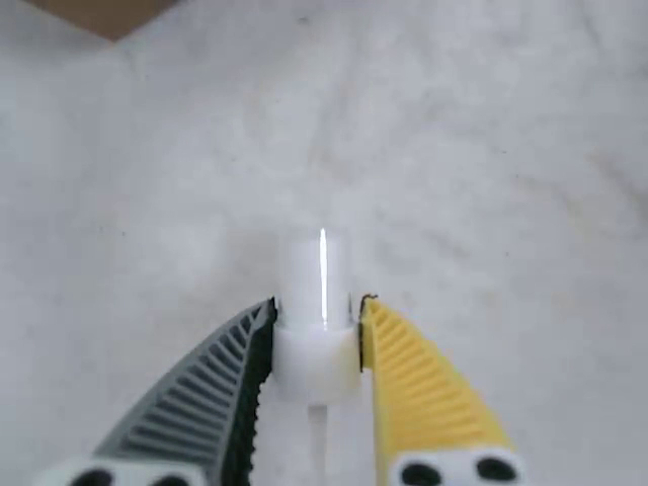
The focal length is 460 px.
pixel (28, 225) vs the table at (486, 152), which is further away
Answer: pixel (28, 225)
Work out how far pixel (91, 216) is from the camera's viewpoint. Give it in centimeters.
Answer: Somewhere near 16.7 cm.
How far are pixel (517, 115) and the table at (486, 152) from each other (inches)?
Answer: They're about 0.5 in apart.
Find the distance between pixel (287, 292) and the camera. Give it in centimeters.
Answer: Estimated at 12.3 cm.
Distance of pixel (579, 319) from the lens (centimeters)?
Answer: Roughly 14.1 cm.
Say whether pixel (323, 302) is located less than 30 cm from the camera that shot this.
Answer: yes
